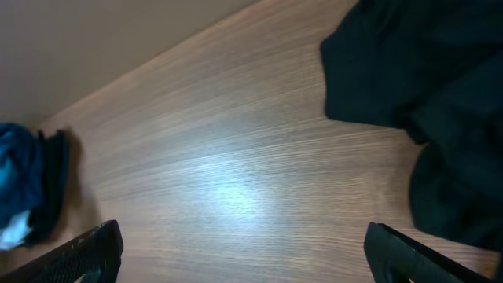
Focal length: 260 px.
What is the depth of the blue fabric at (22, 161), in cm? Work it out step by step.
Real size ≈ 19.9 cm
Opposite edges: (22, 126), (22, 211)
Apparent size = 211 − 126 = 85 px
Depth = focal length × real size ÷ apparent size = 260 × 19.9 ÷ 85 = 60.9 cm
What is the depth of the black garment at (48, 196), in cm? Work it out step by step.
Real size ≈ 28.7 cm
Opposite edges: (39, 242), (62, 130)
Apparent size = √((62 − 39)² + (242 − 130)²) = 114 px
Depth = focal length × real size ÷ apparent size = 260 × 28.7 ÷ 114 = 65.5 cm
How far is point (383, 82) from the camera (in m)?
0.246
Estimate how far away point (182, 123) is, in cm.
44.2
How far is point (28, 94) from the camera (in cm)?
63.5
